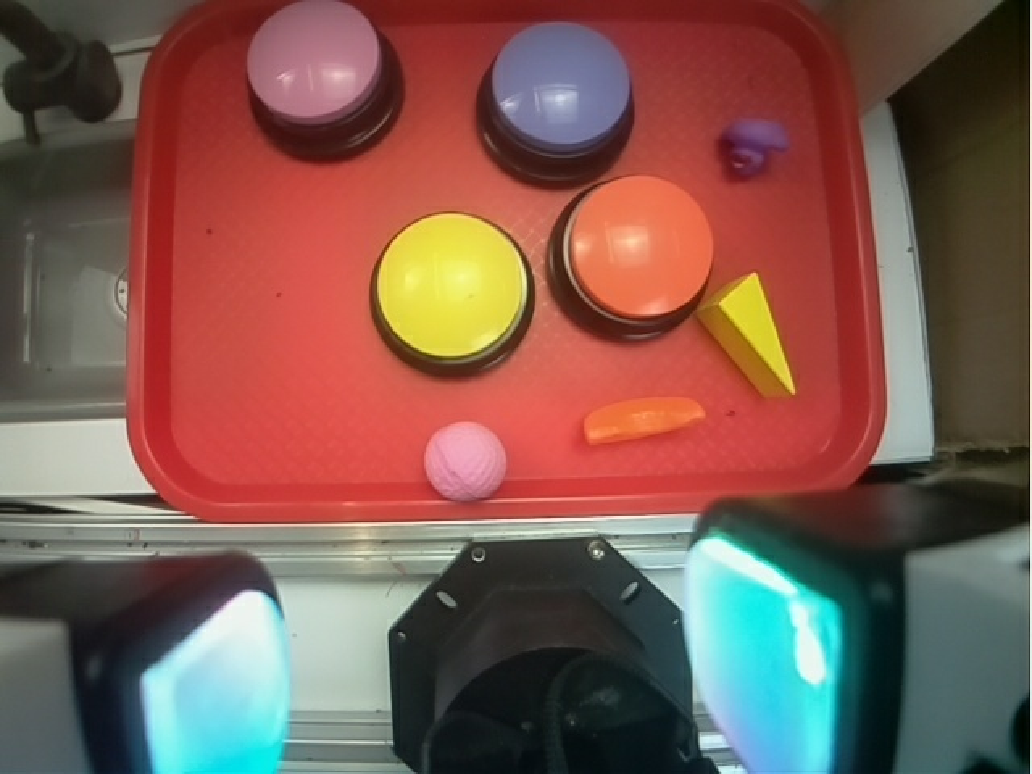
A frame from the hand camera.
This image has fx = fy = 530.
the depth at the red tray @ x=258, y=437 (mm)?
Close to 285 mm.
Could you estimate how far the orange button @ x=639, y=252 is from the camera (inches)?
Roughly 10.2 in from the viewpoint.
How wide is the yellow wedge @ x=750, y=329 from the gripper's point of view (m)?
Around 0.029 m across.
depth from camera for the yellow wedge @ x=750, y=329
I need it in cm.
About 26.3 cm.
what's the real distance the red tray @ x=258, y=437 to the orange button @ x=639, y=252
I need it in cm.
Roughly 22.0 cm.
